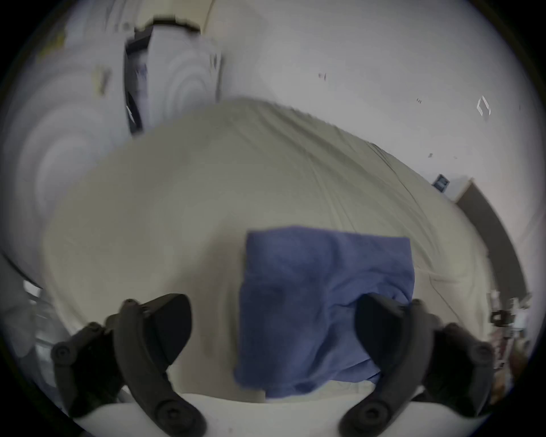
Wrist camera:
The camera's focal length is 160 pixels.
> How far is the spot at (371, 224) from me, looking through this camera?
about 283mm
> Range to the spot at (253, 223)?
about 219mm
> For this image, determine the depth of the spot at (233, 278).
about 165mm
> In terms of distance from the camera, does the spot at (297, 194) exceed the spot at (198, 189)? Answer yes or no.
yes
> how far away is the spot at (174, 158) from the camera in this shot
about 259mm
